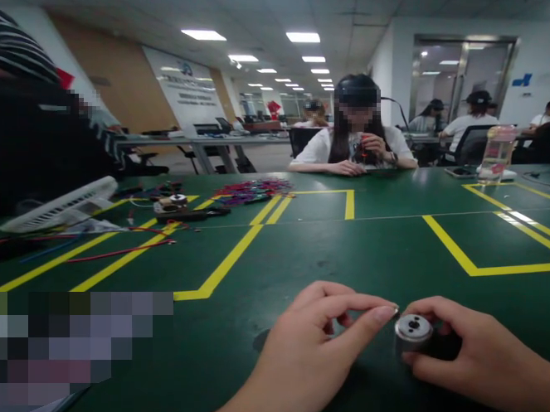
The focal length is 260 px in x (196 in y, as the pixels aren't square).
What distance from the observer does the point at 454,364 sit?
131mm

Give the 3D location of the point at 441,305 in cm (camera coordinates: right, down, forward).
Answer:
(12.9, 10.7, 16.7)

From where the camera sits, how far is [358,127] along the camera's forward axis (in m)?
1.13

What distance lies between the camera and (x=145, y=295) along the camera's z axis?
359 millimetres

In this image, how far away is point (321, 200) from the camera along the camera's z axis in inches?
28.47

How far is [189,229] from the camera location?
64.7 centimetres

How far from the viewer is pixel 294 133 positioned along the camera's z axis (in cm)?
249.6

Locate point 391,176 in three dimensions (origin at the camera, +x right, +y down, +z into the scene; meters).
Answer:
(0.439, -0.167, 0.963)

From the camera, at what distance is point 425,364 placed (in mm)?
146

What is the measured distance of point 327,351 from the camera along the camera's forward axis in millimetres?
146

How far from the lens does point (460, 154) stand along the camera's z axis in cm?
202.1

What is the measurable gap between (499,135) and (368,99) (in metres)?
0.70

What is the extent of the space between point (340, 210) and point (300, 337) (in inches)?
19.75

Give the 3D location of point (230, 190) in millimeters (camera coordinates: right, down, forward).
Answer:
(-119, -54, 913)
